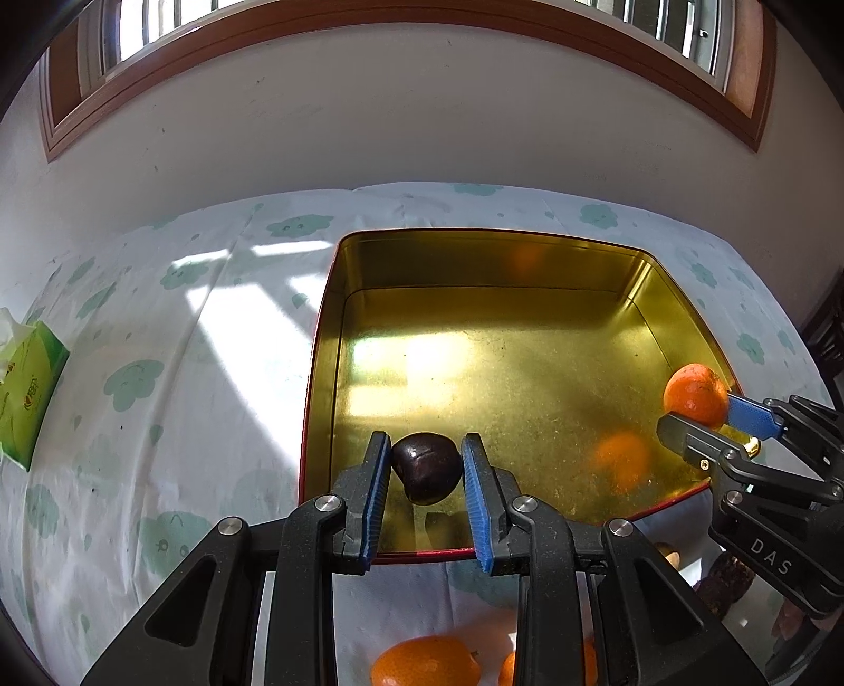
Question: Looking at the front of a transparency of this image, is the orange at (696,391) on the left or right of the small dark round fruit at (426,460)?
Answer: right

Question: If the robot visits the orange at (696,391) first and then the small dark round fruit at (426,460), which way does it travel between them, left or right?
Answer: left

